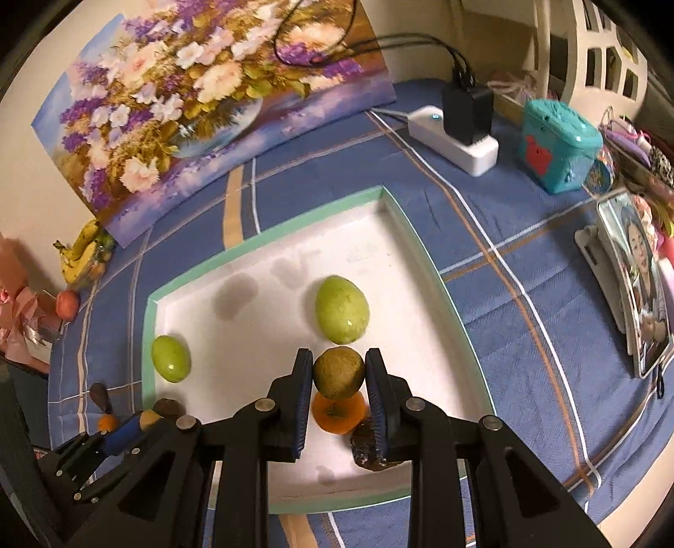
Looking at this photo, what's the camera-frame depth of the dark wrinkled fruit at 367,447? ~13.3 centimetres
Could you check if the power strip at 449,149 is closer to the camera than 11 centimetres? nope
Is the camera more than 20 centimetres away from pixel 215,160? yep
